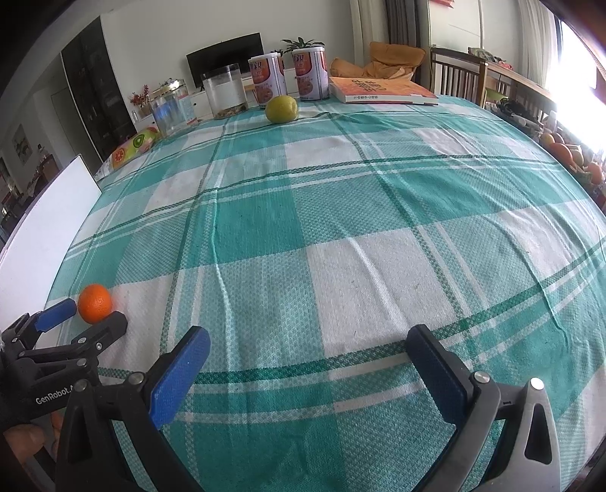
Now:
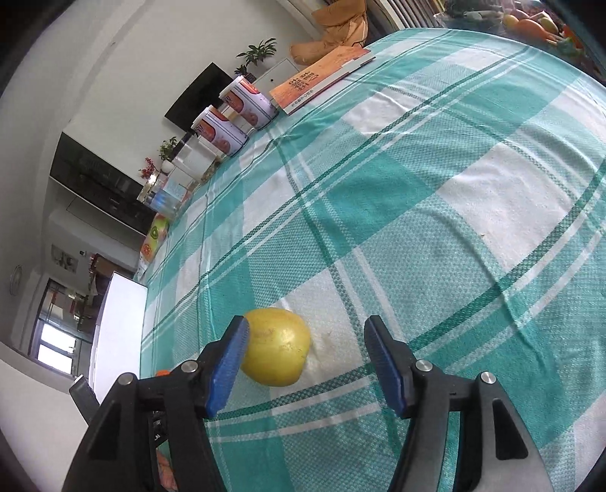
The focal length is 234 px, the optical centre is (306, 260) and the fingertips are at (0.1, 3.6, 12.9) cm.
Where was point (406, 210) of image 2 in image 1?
[476, 214]
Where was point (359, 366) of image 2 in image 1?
[453, 322]
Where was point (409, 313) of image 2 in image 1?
[489, 284]
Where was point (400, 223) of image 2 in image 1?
[473, 221]
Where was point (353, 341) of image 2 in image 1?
[443, 298]
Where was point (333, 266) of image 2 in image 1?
[415, 228]
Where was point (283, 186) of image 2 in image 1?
[346, 149]
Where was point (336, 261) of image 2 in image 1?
[419, 226]
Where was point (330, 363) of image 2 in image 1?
[420, 316]
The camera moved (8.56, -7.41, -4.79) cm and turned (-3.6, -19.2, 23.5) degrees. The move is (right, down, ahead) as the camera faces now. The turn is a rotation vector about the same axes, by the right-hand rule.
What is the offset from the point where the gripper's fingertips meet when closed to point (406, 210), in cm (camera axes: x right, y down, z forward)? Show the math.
In image 1: (476, 214)
Lens distortion: too large to triangulate
Estimated depth ≈ 14.6 cm
Right of the camera ≈ 6.7 cm
Down from the camera ≈ -3.4 cm
Offset = (right, down, depth) - fingertips = (6.7, -3.4, 14.6) - (0.1, 3.6, 12.9) = (6.6, -7.0, 1.7) cm
Between the fingers? no
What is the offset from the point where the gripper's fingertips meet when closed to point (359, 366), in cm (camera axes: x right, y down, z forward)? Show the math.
In image 1: (453, 322)
Lens distortion: too large to triangulate
Estimated depth ≈ 12.3 cm
Right of the camera ≈ 3.0 cm
Down from the camera ≈ 6.1 cm
Offset = (right, down, depth) - fingertips = (3.0, 6.1, 12.3) - (0.1, 3.6, 12.9) = (2.9, 2.5, -0.6) cm
Between the fingers? no
